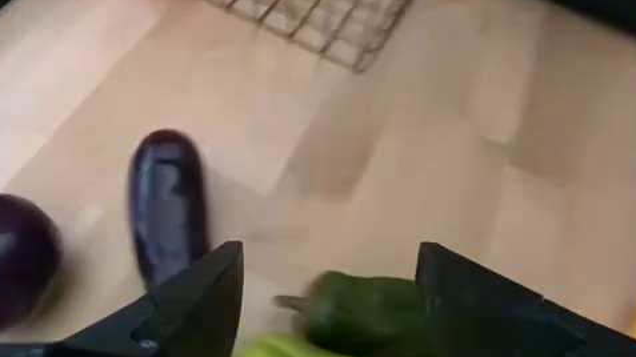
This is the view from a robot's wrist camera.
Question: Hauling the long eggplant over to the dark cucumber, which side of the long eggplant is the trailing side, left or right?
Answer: left

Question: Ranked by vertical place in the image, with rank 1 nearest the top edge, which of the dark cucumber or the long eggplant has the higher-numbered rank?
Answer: the dark cucumber

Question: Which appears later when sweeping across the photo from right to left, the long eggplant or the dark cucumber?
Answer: the long eggplant

